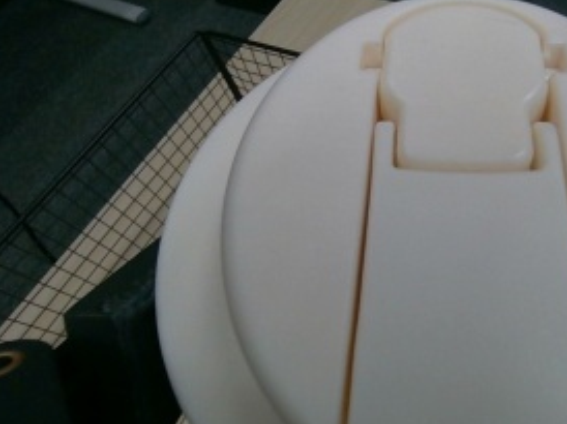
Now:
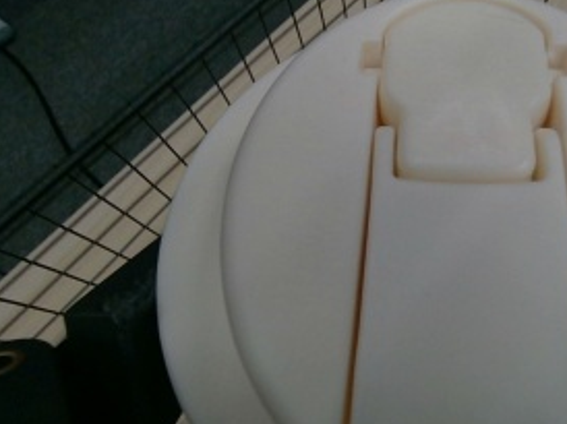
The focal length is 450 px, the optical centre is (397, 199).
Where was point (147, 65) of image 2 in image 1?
[110, 168]
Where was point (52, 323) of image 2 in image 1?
[58, 325]
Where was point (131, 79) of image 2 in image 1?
[97, 183]
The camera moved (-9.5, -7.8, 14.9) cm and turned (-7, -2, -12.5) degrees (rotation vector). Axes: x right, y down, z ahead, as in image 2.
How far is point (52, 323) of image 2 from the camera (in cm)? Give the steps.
Match in image 1: (58, 325)
Lens distortion: small
With the camera's turn undone = (58, 325) rotated by (7, 2, 12.5) degrees = (75, 195)
Parallax in y = 195 - 323 = -128 px
Pixels from centre = 195 - 199 = -4 px
Depth = (focal length × move down - pixels from centre × move ahead) / parallax = (450 × (-7.8) - (-4) × 14.9) / (-128) = (-3510 - (-59.6)) / (-128) = -3450.4 / (-128) = 27.0 cm
